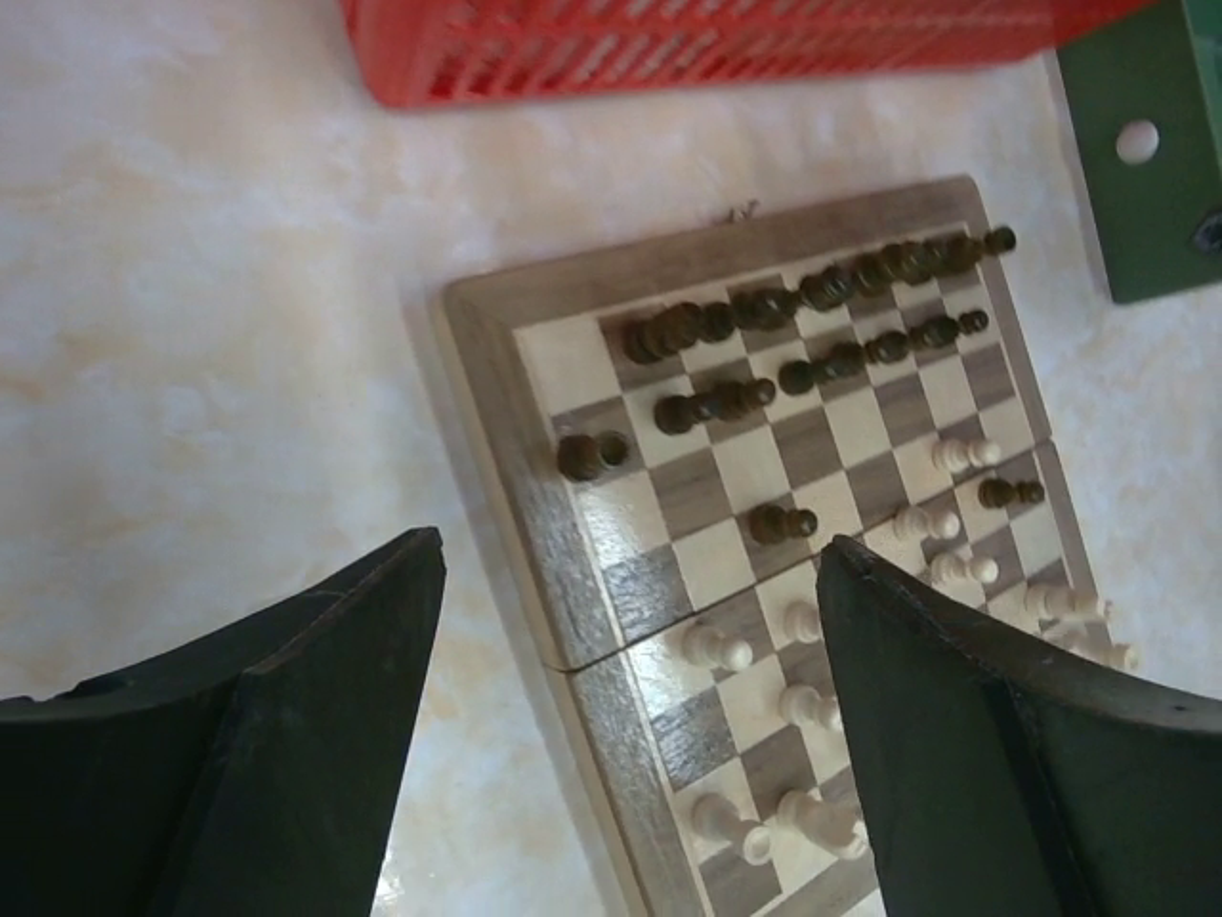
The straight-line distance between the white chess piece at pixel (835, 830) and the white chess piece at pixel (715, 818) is 4.6 cm.
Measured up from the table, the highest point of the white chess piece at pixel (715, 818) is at 4.4 cm.
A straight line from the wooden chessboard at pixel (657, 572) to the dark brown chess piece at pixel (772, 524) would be 5.1 cm long.
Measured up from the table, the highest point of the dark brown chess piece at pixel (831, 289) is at 7.2 cm.
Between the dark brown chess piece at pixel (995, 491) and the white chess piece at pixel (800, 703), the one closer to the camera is the white chess piece.
